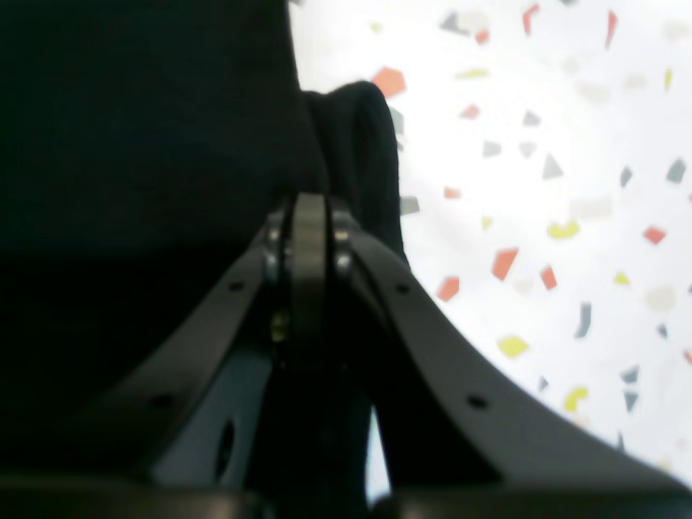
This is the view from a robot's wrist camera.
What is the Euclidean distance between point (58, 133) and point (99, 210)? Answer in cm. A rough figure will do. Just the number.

3

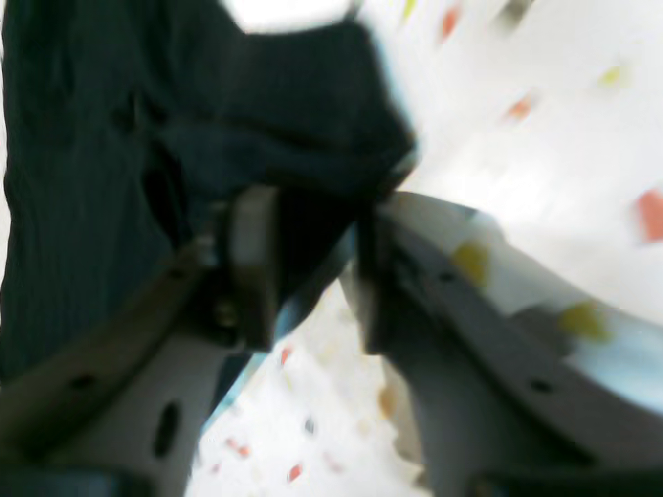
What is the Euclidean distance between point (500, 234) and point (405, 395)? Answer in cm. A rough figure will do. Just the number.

6

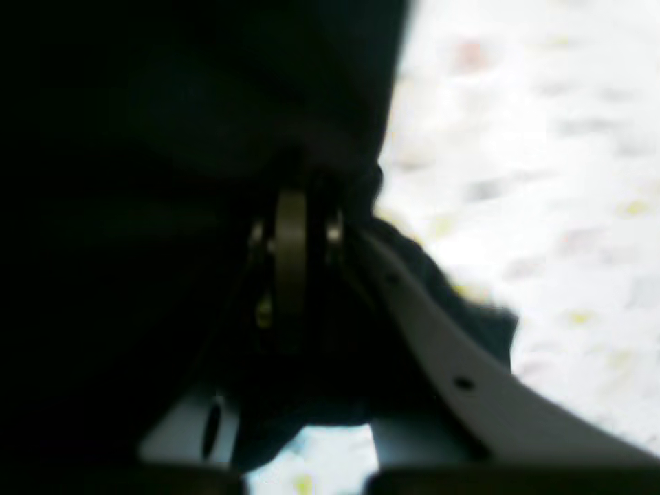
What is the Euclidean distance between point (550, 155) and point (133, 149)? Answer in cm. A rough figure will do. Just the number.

14

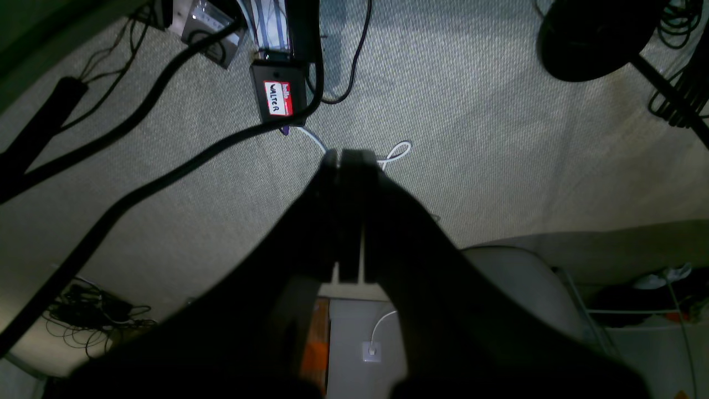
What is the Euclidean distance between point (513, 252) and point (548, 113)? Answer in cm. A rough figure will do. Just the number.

58

